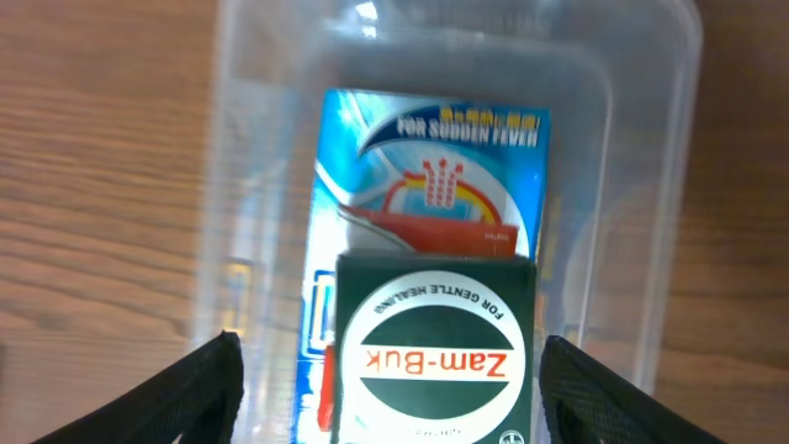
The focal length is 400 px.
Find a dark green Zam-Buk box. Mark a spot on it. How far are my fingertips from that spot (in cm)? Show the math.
Where the fingertips would meet: at (390, 367), depth ≈ 9.5 cm
Dark green Zam-Buk box: at (437, 310), depth ≈ 12.4 cm
Ahead = object depth − fingertip depth = 12.4 − 9.5 = 2.9 cm
Right of the fingertips ≈ 1.5 cm
Down from the fingertips ≈ -0.7 cm
Total distance = √(ahead² + right² + down²) = √(2.9² + 1.5² + (-0.7)²) = 3.3 cm
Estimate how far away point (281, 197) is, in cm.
21.6
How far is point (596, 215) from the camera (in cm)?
20.8
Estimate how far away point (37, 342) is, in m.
0.23
